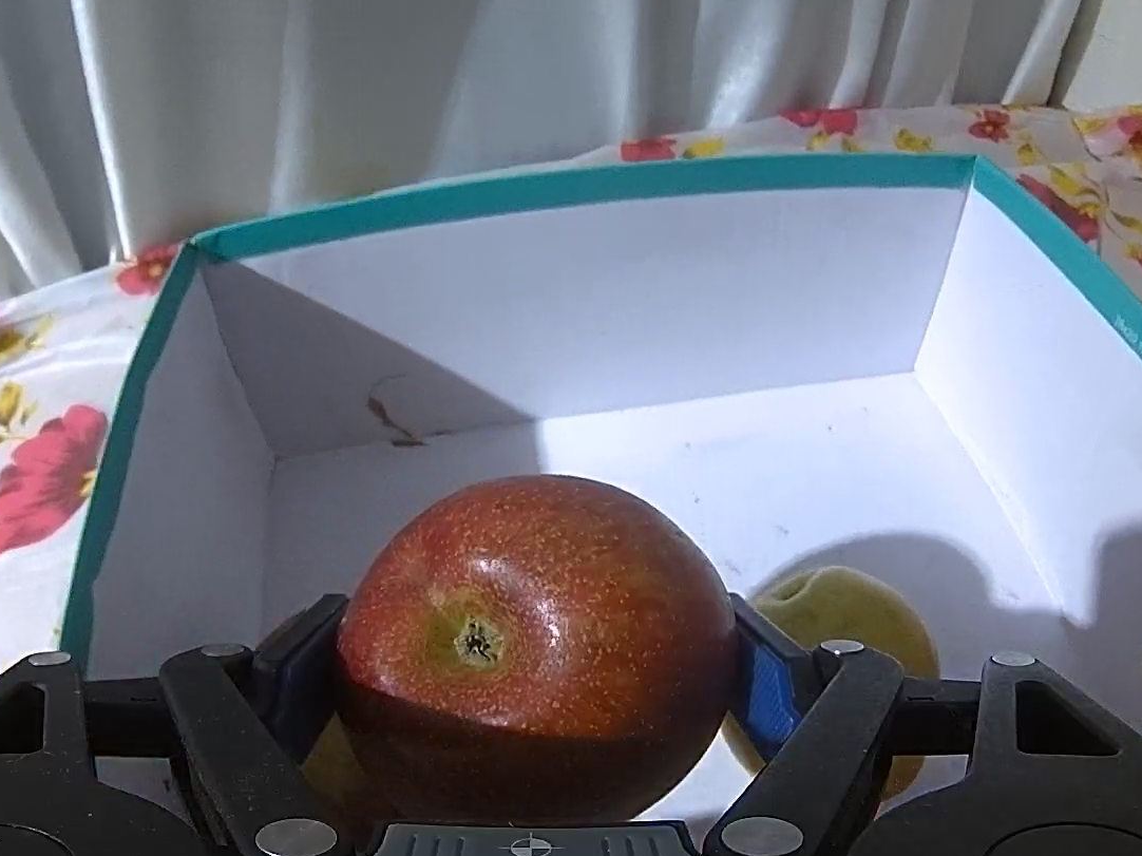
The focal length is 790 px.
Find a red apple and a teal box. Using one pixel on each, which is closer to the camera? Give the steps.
Red apple: pixel (532, 641), depth ~ 10.3 cm
Teal box: pixel (1139, 377), depth ~ 18.4 cm
Depths: 10.3 < 18.4
Closer: red apple
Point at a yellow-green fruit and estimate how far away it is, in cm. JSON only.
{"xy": [843, 620], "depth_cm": 17.9}
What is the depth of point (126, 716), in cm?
8.4
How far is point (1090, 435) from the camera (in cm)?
21.1
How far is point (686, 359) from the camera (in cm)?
29.9
